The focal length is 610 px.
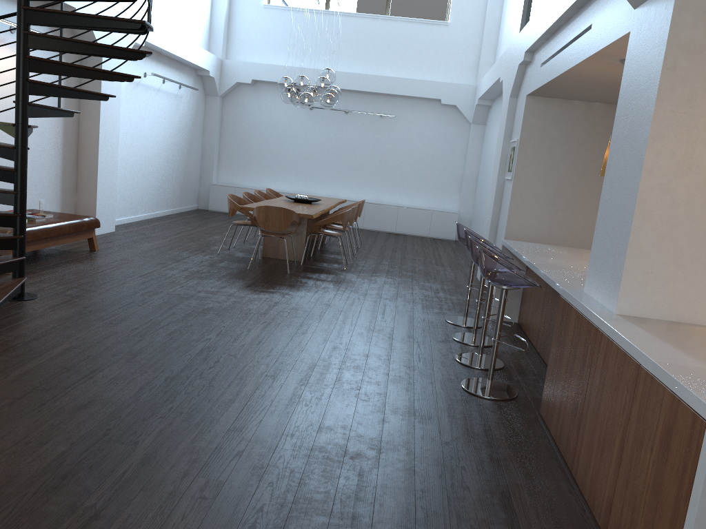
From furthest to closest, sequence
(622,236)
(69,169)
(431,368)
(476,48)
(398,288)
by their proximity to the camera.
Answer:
1. (476,48)
2. (69,169)
3. (398,288)
4. (431,368)
5. (622,236)

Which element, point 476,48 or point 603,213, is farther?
point 476,48

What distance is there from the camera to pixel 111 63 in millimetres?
8745

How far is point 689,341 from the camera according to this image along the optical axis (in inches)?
110

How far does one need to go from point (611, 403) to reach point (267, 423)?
1.80 metres

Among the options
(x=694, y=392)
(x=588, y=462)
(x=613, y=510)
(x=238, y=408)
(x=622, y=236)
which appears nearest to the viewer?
(x=694, y=392)

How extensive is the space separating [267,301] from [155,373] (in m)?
2.29

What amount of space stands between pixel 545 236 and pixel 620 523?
5.45 metres

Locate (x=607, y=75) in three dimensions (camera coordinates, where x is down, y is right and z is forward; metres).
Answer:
(-1.70, 2.28, 5.48)

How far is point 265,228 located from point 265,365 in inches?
140

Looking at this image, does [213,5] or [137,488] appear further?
[213,5]

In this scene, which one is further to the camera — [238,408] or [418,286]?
[418,286]

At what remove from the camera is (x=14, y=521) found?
7.70 ft

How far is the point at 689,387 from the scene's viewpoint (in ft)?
6.98

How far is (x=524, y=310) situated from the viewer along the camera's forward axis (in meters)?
6.23

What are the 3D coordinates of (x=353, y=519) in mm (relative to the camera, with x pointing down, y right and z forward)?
(1089, 1, 2614)

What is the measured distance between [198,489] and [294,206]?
6276 millimetres

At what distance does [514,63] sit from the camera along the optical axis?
7990mm

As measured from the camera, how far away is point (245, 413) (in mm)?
3530

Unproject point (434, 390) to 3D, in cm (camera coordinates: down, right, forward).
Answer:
(87, 57, 425)

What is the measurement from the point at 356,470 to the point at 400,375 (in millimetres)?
1495

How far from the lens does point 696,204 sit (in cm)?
311

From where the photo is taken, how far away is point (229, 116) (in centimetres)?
1394
